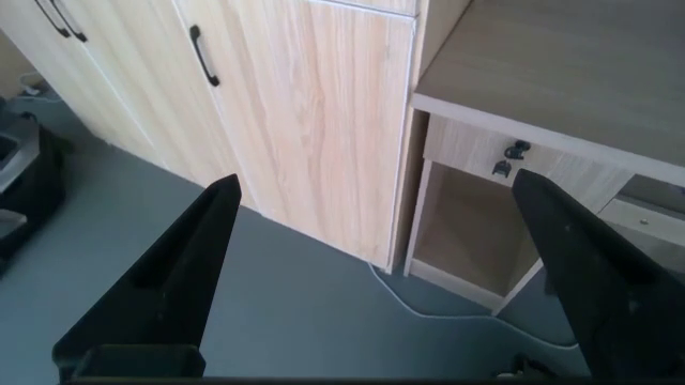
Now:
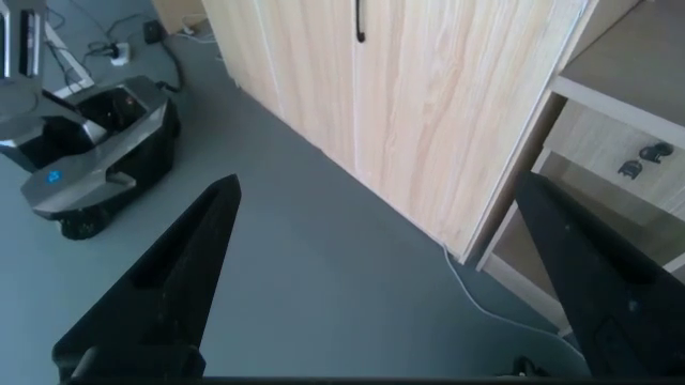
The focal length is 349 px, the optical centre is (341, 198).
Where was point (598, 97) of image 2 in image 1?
[455, 109]
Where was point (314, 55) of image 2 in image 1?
[174, 104]
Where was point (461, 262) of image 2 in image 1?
[388, 272]
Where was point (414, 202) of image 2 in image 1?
[325, 229]
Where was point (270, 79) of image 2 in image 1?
[139, 134]
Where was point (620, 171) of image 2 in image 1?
[494, 172]
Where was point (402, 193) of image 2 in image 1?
[311, 222]
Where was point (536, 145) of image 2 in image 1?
[417, 159]
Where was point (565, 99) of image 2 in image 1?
[428, 114]
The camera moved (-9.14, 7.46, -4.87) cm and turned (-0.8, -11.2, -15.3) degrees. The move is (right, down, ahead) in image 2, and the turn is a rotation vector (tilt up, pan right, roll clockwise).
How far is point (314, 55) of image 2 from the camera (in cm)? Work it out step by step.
Match in image 1: (174, 104)
Lens distortion: small
Without the rotation = (174, 104) rotated by (0.8, 11.2, 15.3) degrees = (279, 75)
Shift in x = 279 - 314 = -35 px
Pixels from centre = 279 - 341 = -62 px
Depth = (focal length * move right - pixels from centre * move ahead) / shift = (349 * (-9.14) - (-62) * (-4.87)) / (-35) = (-3189.86 - 301.94) / (-35) = -3491.8 / (-35) = 99.8 cm
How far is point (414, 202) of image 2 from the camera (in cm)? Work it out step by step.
Match in image 1: (325, 229)
Lens distortion: small
Without the rotation = (325, 229) rotated by (0.8, 11.2, 15.3) degrees = (386, 228)
Shift in x = 386 - 414 = -28 px
Pixels from centre = 386 - 341 = 45 px
Depth = (focal length * move right - pixels from centre * move ahead) / shift = (349 * (-9.14) - 45 * (-4.87)) / (-28) = (-3189.86 - (-219.15)) / (-28) = -2970.71 / (-28) = 106.1 cm
